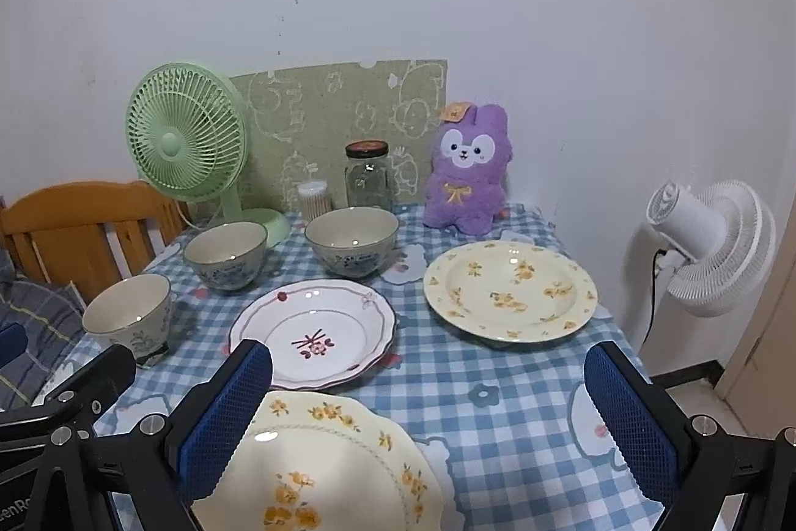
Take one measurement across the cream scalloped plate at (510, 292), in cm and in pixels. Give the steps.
True span ≈ 20.2 cm
Edge pixels: (425, 275), (595, 308)
Span in the image = √((595 − 425)² + (308 − 275)²) = 173 px
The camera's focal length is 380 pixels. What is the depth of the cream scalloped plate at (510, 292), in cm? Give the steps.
Depth = focal length × true span ÷ span in the image = 380 × 20.2 ÷ 173 = 44.4 cm
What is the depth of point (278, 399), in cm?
27.6
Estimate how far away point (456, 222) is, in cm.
62.0
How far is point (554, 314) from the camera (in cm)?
40.6
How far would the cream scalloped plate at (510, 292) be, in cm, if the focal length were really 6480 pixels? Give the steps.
Depth = focal length × true span ÷ span in the image = 6480 × 20.2 ÷ 173 = 756.6 cm
